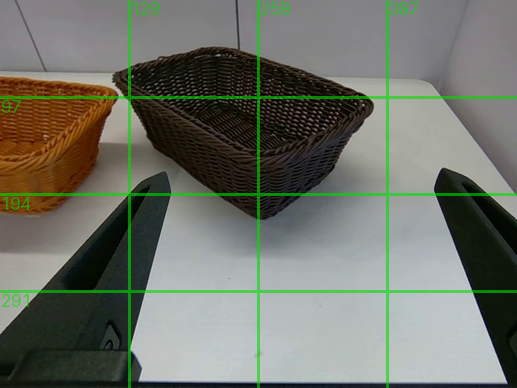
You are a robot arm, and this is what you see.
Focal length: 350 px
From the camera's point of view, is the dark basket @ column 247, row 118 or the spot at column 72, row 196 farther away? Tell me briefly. The dark basket @ column 247, row 118 is farther.
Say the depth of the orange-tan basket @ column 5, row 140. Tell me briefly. I'd estimate 50.3 cm.
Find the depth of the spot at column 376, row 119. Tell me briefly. Roughly 54.8 cm.
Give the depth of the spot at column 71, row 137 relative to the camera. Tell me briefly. 35.2 cm.
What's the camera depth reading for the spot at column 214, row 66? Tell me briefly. Roughly 53.6 cm from the viewpoint.
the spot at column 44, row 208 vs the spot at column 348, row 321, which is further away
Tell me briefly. That's the spot at column 44, row 208.
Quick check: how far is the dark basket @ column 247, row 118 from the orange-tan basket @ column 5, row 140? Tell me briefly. The distance is about 34.6 cm.
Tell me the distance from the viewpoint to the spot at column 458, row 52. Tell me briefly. Depth: 62.1 cm.
